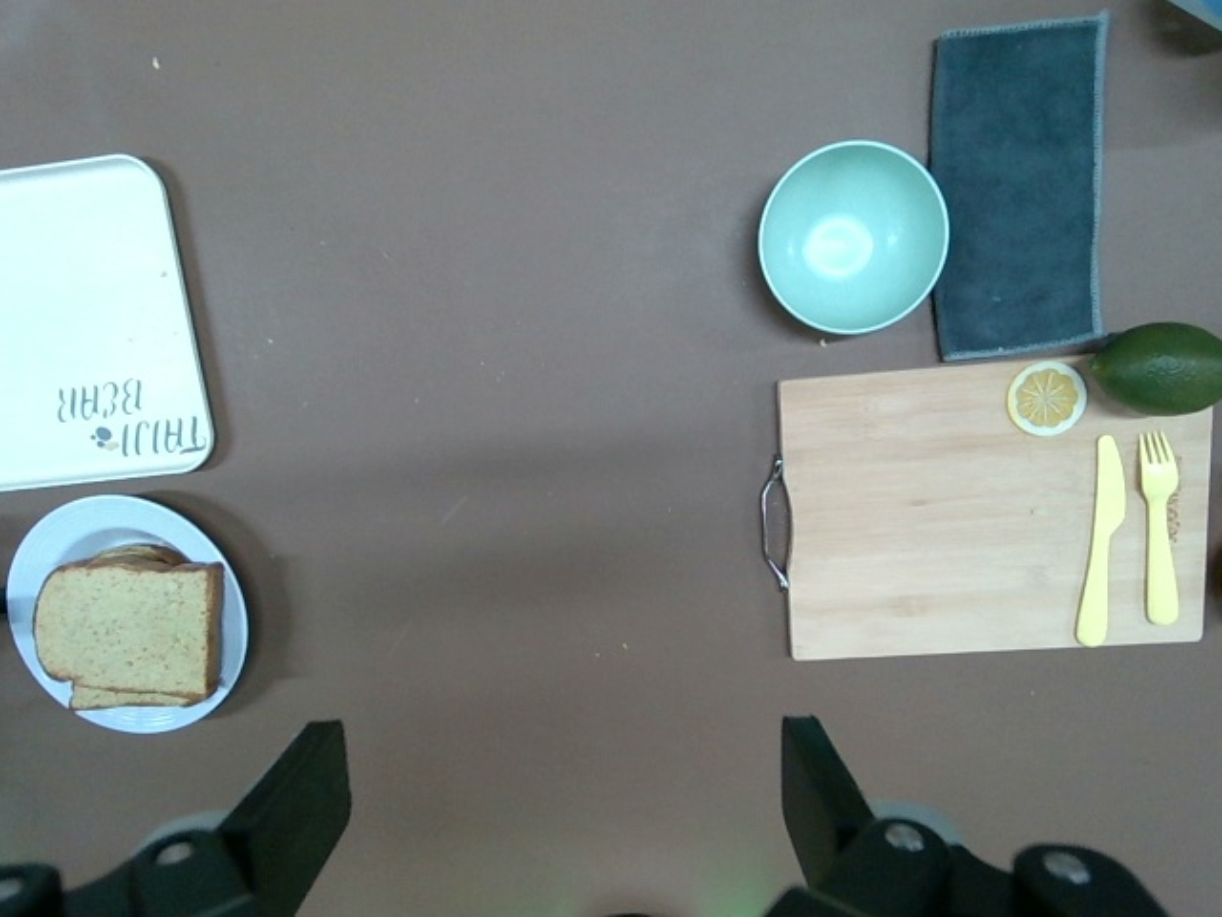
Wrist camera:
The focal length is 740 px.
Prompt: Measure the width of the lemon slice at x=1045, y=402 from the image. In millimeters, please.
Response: about 59 millimeters

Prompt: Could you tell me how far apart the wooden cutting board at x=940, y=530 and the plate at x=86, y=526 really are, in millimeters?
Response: about 730 millimeters

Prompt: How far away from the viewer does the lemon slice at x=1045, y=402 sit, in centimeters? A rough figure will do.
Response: about 57 centimeters

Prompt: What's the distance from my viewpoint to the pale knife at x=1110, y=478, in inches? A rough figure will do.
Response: about 23 inches

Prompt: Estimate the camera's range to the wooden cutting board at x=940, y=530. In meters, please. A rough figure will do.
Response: about 0.60 meters

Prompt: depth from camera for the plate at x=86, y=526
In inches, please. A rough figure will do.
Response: about 25 inches

